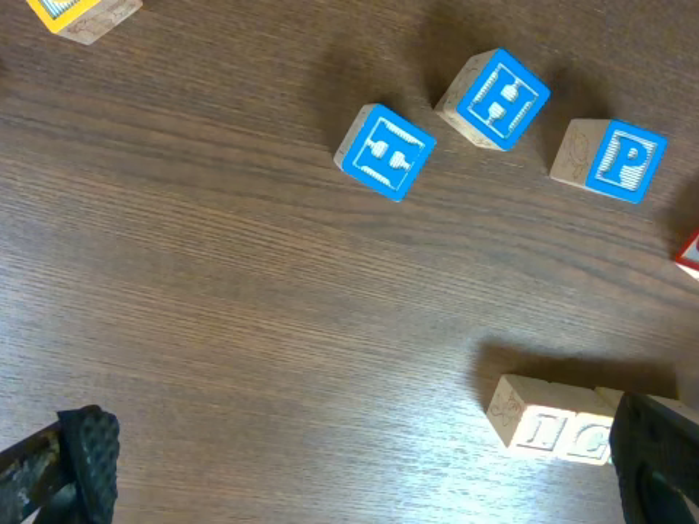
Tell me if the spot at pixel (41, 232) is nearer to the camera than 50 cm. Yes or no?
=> yes
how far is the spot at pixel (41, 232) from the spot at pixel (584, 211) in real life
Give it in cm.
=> 26.6
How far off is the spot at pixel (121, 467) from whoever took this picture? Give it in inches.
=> 10.1
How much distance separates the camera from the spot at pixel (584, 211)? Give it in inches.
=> 9.6
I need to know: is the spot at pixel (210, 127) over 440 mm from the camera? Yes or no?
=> no
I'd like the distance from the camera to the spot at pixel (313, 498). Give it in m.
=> 0.279
